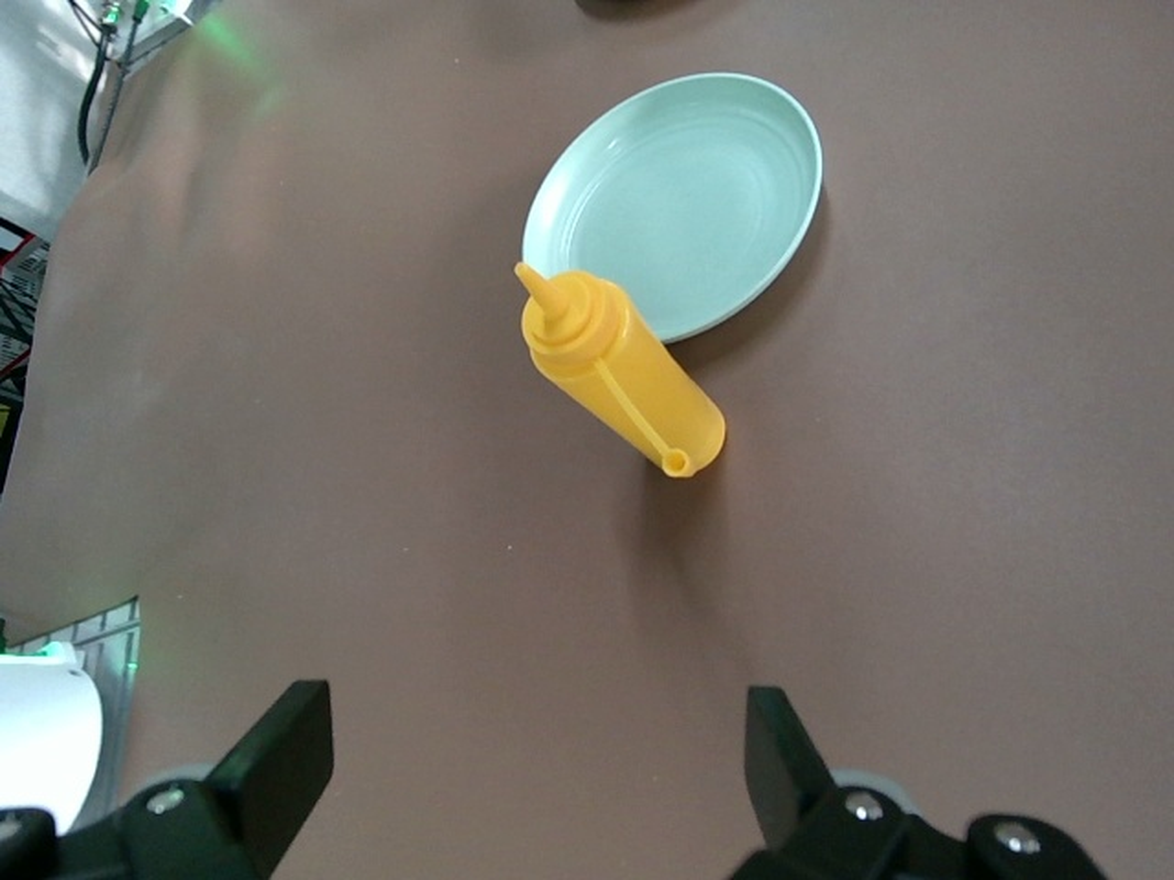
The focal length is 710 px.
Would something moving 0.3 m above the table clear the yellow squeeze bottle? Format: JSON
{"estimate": true}
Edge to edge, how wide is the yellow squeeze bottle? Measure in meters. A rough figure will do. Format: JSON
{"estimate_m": 0.04}
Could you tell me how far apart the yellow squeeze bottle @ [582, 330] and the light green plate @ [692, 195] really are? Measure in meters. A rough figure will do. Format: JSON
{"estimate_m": 0.23}
